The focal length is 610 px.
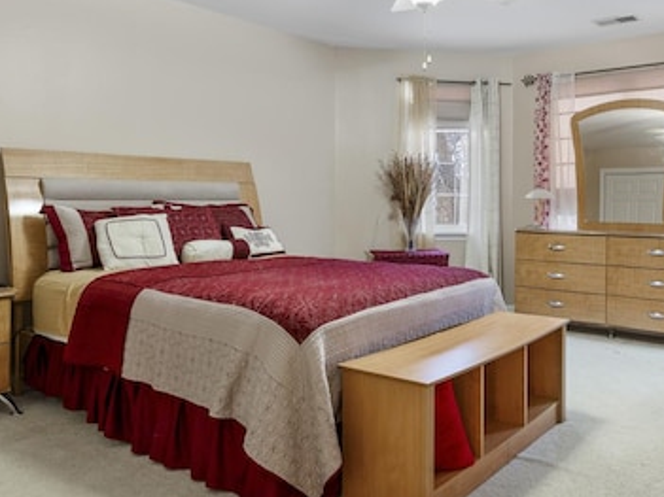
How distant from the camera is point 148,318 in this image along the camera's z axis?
2.83 m

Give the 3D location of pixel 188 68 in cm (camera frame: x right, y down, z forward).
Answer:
(-102, -133, 461)

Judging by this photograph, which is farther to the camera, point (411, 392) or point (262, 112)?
point (262, 112)

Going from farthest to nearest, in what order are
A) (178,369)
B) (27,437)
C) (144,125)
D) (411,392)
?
(144,125) → (27,437) → (178,369) → (411,392)

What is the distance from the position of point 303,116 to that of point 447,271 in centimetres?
269

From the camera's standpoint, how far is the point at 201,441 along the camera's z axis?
2546 mm

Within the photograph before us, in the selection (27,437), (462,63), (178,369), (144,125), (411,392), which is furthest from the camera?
(462,63)

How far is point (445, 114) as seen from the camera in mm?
5630

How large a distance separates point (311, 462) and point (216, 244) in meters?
2.06

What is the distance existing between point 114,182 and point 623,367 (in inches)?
138

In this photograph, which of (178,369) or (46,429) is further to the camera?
(46,429)

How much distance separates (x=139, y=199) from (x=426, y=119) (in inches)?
102

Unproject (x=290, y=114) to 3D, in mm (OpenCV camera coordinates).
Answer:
(-333, -1164, 5289)

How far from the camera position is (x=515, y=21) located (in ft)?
14.7

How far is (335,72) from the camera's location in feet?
18.5

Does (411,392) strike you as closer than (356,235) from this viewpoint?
Yes

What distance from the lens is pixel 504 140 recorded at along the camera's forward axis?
5600 millimetres

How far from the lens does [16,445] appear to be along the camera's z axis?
3.05 m

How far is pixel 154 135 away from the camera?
4.48m

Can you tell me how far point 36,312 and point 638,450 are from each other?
125 inches

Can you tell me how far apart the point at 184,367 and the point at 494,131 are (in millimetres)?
3935

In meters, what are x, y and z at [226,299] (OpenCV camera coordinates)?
(-0.41, 0.20, 2.57)

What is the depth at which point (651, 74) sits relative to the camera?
4.63m
